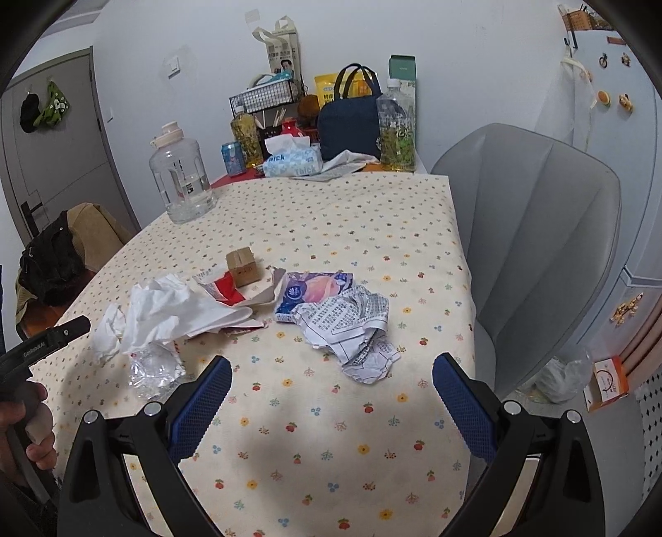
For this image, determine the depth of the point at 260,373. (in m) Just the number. 0.198
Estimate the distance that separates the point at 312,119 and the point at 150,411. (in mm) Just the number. 984
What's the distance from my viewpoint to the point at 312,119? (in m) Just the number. 0.798
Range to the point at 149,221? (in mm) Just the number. 1452
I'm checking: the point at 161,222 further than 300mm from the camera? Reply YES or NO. YES
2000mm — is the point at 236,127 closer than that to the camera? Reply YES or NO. YES
